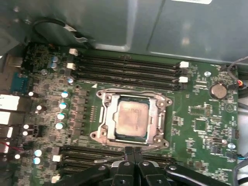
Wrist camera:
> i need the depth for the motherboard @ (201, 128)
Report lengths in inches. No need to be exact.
The motherboard @ (201, 128) sits about 8 in away.
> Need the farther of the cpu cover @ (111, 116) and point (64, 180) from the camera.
The cpu cover @ (111, 116), it's more distant.
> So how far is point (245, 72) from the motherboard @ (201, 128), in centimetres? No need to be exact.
Around 12 cm.
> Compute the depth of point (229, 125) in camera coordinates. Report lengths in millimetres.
Close to 205 mm.
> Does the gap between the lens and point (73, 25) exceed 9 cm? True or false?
True.
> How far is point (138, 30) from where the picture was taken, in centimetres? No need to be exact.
It's roughly 16 cm from the lens.
